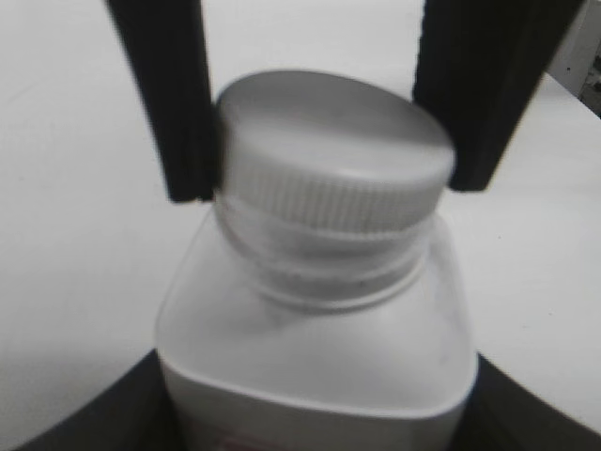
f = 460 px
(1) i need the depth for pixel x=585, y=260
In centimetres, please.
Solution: 20.2 cm
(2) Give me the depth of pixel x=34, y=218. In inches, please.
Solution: 8.5 in
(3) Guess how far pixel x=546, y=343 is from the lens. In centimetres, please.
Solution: 17.0 cm
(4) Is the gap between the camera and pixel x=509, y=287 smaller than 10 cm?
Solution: no
